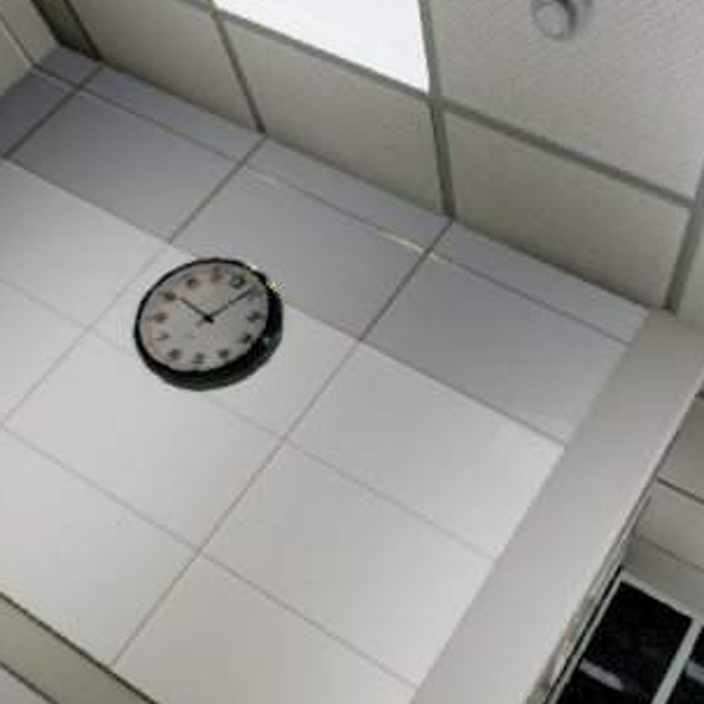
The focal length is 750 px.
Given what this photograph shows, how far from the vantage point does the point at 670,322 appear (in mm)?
2763

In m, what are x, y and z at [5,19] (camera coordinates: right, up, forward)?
(-1.52, 1.47, 4.07)

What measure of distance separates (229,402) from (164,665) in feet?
3.26

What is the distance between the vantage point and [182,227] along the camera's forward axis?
139 inches

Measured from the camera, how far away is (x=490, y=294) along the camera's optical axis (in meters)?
3.03

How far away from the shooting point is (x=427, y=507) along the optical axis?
2602mm

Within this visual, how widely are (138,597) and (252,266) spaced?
1366 mm

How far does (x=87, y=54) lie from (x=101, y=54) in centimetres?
13

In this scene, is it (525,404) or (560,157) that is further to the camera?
(525,404)

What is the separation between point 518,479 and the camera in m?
2.58

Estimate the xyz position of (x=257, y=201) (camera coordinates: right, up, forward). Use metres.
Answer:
(-0.37, 0.62, 3.53)

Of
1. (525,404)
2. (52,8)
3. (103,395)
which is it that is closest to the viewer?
(525,404)

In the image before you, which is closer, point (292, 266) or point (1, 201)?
point (292, 266)

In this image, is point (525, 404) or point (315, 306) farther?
point (315, 306)

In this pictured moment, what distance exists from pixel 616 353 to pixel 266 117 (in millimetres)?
1861

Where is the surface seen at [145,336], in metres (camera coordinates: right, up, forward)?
(-0.77, 0.03, 3.16)

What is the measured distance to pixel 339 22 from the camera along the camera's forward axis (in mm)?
2798

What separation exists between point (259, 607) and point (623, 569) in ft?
12.4

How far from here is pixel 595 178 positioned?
8.26 ft

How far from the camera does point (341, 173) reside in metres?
3.52

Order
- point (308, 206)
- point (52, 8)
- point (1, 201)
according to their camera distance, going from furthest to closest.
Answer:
point (52, 8) → point (1, 201) → point (308, 206)

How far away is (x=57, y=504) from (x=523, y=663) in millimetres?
1791

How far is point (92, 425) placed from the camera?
3.08 meters
